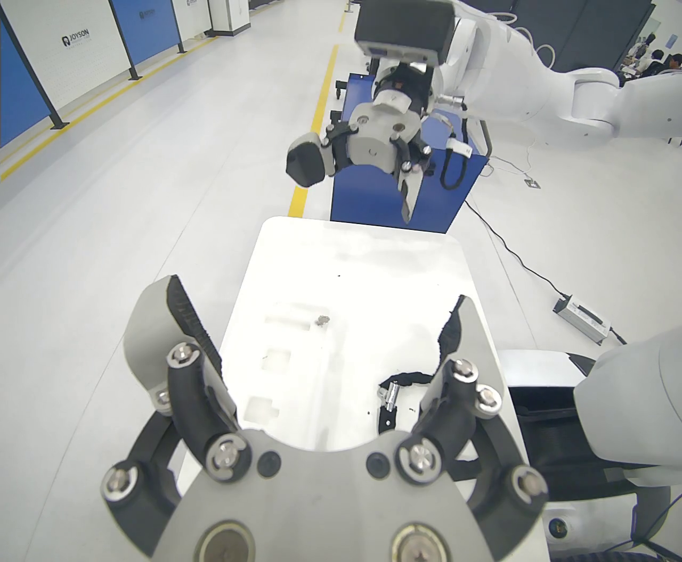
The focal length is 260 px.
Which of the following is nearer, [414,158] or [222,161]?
[414,158]

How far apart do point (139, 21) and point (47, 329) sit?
420.5 centimetres

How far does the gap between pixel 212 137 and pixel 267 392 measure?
8.304ft

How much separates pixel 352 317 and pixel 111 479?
1.781ft

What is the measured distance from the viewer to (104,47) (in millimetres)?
2580

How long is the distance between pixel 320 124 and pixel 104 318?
246.3 cm

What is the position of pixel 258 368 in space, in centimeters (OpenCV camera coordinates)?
(-12.6, 15.2, 47.0)

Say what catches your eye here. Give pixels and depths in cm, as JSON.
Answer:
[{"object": "blue cabinet", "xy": [384, 202], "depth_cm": 79.4}, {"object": "key", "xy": [321, 319], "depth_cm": 53.1}]

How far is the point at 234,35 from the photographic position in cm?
458.7

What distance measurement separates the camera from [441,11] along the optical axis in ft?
0.50

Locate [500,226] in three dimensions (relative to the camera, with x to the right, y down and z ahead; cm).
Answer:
(127.8, -43.5, 182.9)

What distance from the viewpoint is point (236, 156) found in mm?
2089

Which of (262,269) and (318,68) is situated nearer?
(262,269)

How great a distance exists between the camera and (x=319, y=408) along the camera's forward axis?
0.46 meters

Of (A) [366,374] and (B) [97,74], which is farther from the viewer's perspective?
(B) [97,74]

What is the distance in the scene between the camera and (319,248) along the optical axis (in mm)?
714

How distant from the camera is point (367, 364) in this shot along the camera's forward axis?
52.4cm

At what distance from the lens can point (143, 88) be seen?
2.91 meters
